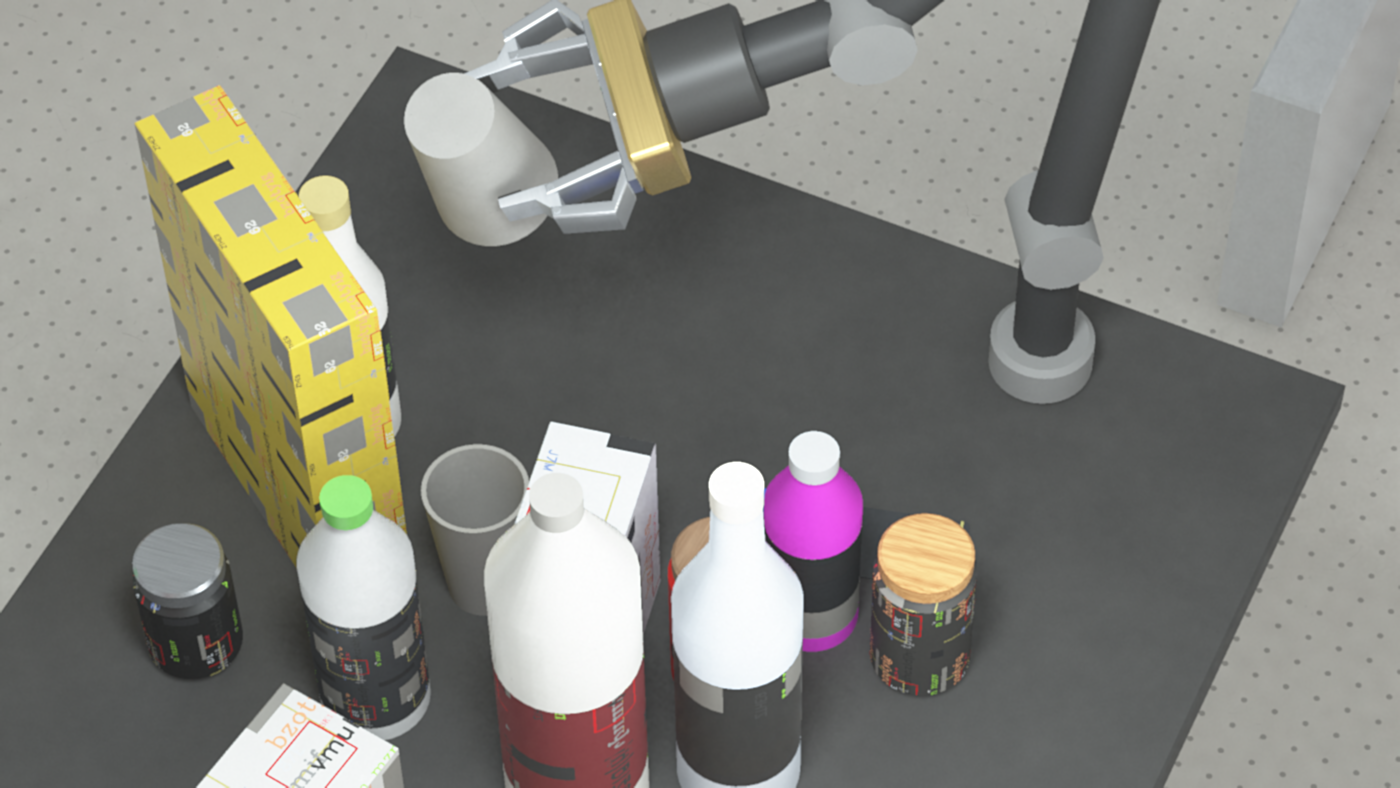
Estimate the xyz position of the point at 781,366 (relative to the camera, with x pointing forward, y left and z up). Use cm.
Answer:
(251.4, -5.4, 1.8)

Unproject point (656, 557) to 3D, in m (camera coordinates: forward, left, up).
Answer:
(2.379, 0.027, -0.103)

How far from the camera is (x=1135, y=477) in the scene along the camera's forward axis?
245.7 centimetres

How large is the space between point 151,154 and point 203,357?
0.176m

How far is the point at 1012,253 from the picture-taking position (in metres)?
3.776

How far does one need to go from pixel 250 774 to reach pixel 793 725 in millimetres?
324

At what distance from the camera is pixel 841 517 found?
2.282 metres

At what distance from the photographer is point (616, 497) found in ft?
7.438

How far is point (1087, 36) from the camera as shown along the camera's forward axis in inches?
88.37

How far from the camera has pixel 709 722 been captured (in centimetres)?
222.4

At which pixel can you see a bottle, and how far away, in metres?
[818, 536], 2.281 metres

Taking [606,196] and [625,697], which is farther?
[606,196]

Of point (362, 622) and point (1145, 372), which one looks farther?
point (1145, 372)

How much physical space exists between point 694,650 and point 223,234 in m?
0.369

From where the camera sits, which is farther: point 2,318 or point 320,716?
point 2,318

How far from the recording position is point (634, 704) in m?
2.208

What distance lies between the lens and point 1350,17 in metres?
3.520

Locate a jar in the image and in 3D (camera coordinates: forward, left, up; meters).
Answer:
[187, 601], at (2.302, 0.312, -0.126)

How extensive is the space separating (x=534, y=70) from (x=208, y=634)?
40.4 cm
